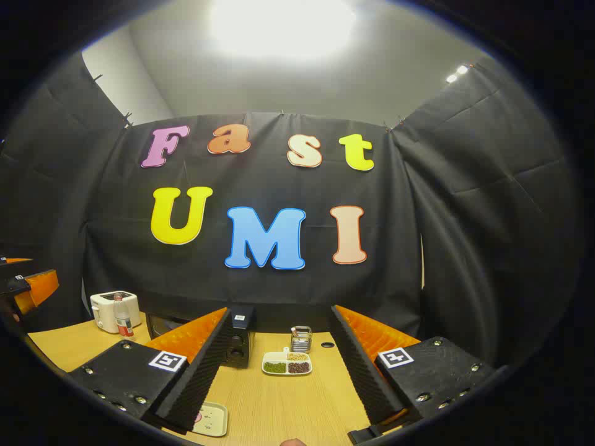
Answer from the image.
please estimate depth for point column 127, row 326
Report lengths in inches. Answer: approximately 16 inches
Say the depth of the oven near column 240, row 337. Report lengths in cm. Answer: approximately 44 centimeters
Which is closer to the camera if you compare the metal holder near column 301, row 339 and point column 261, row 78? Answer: the metal holder near column 301, row 339
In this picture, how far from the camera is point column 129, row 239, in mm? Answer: approximately 735 millimeters
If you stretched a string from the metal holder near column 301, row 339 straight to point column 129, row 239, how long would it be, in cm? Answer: approximately 96 centimeters
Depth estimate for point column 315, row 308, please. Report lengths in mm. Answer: approximately 771 millimeters
